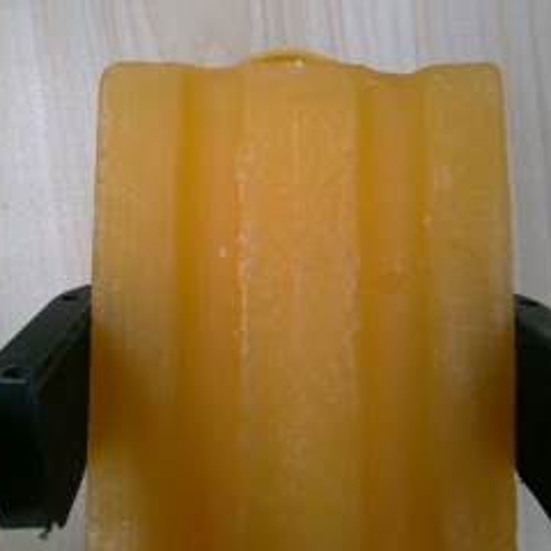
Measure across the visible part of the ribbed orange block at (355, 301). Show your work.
True size ~ 6.5 cm
Endpoints: (92, 301), (510, 301)
Size in pixels = 510 - 92 = 418 px
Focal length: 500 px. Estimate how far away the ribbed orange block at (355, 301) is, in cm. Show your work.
Depth = focal length * true size / size in pixels = 500 * 6.5 / 418 = 7.8 cm
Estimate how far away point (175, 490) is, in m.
0.076
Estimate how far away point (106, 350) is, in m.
0.078
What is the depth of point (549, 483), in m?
0.074
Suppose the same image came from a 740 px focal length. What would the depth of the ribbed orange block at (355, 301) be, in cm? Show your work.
Depth = focal length * true size / size in pixels = 740 * 6.5 / 418 = 11.5 cm
